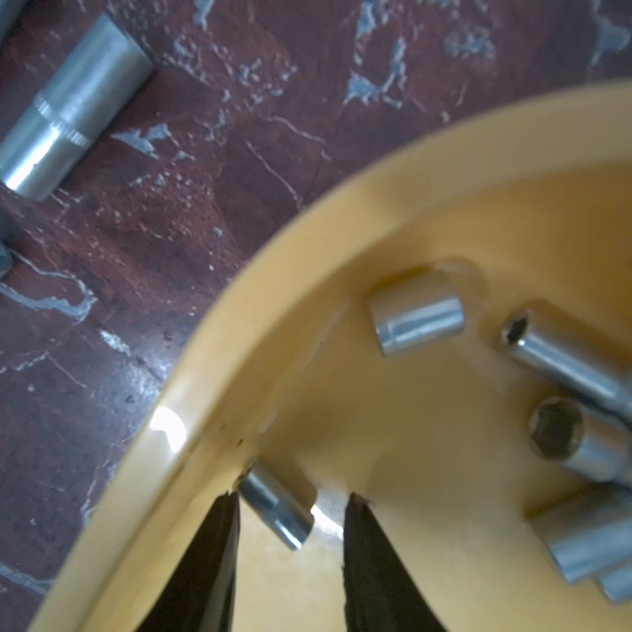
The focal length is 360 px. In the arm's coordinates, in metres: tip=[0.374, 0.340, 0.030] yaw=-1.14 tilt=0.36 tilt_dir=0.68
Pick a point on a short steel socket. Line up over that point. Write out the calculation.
Short steel socket: pixel (276, 512)
Spot straight below the gripper: (291, 499)
Gap right in the picture ≈ -0.004 m
Gap up in the picture ≈ -0.002 m
Picture right, in the arm's axes = (cos(yaw), sin(yaw)) = (cos(-1.14), sin(-1.14)) = (0.418, -0.909)
Picture up, in the arm's axes = (-sin(yaw), cos(yaw)) = (0.909, 0.418)
Move = gap right · picture right + gap up · picture up = -0.004 · (0.418, -0.909) + (-0.002) · (0.909, 0.418) = (-0.003, 0.003) m
New position = tip + move = (0.374, 0.340) + (-0.003, 0.003) = (0.371, 0.343) m
Distance to move = √((-0.003)² + 0.003²) = 0.004 m
Lined up to begin with (within 0.02 m)? 0.004 < 0.02, so yes
